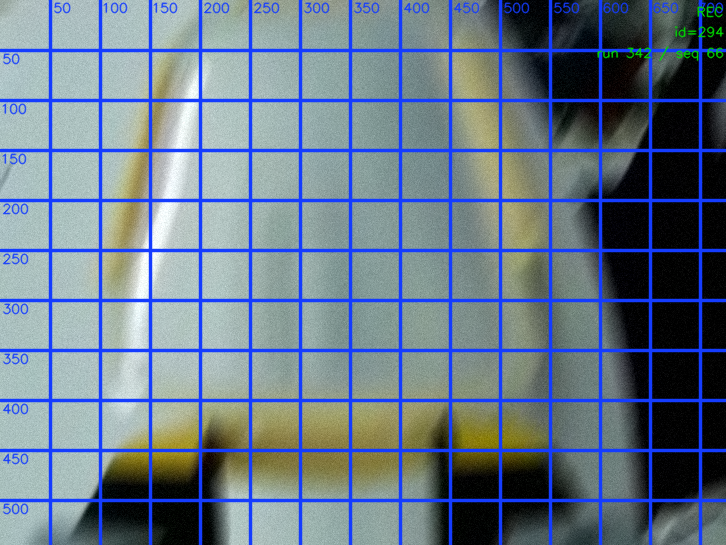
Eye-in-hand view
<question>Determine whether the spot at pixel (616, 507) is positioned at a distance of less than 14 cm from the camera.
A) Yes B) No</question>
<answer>B)</answer>
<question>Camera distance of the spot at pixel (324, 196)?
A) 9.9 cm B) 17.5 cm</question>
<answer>B)</answer>
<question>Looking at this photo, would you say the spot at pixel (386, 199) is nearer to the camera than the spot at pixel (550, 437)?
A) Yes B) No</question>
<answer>A)</answer>
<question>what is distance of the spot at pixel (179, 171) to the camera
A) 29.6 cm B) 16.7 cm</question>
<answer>B)</answer>
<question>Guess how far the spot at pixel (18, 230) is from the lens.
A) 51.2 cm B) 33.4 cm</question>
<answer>B)</answer>
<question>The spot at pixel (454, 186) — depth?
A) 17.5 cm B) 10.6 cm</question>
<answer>A)</answer>
